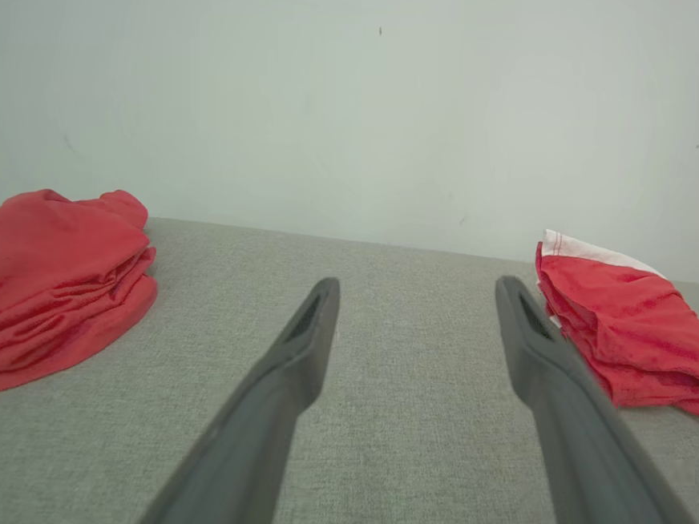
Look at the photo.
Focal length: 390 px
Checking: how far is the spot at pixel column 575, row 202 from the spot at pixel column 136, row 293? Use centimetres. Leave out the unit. 61.2
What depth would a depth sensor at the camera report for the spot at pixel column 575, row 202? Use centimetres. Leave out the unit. 59.9
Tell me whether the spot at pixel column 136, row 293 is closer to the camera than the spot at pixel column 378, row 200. yes
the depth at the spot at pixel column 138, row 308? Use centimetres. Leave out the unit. 29.2
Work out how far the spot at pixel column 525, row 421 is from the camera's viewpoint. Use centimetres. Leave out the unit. 23.6
